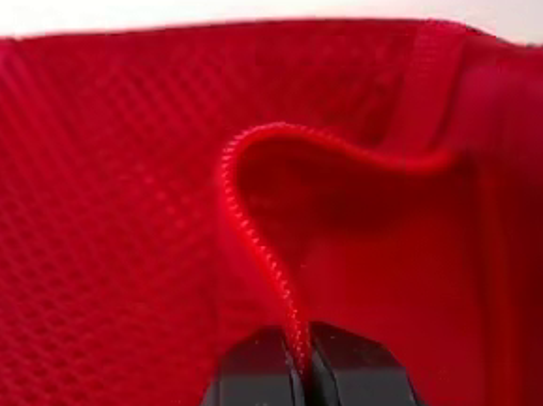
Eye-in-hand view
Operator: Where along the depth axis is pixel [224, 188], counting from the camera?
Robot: About 4.4in
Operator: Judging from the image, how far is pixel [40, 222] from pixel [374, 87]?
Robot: About 2.4in
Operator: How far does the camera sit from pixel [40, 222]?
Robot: About 4.9in
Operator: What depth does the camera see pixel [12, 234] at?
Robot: About 4.8in
